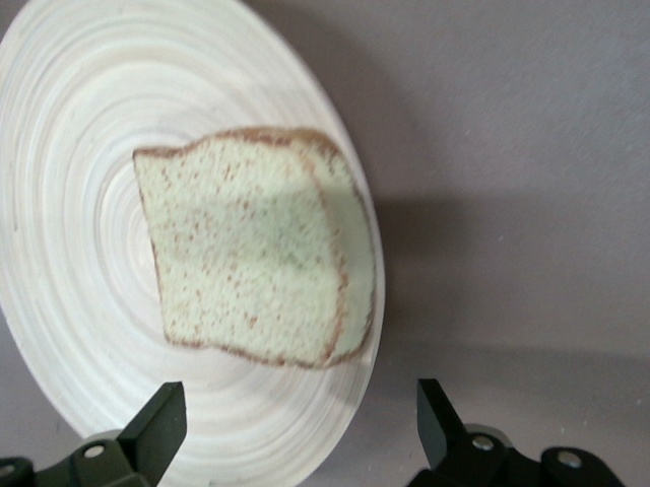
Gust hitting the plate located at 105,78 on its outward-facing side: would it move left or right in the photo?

right

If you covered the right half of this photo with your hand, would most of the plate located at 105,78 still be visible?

yes

